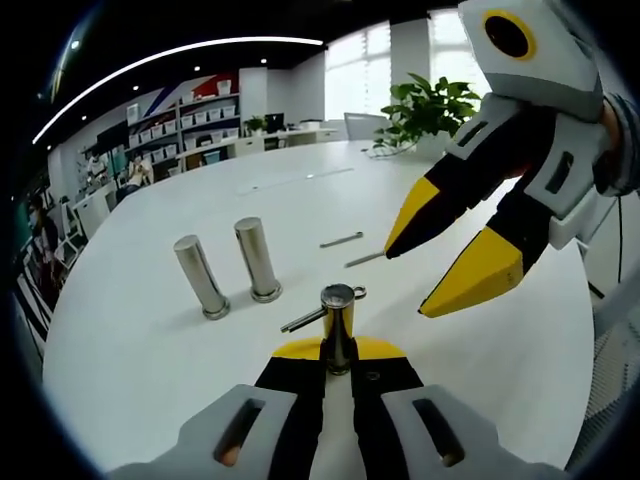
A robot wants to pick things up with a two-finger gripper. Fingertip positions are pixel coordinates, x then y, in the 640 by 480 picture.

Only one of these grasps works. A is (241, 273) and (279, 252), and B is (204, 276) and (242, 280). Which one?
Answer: A

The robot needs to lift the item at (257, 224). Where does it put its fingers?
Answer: [[238, 256], [277, 256]]

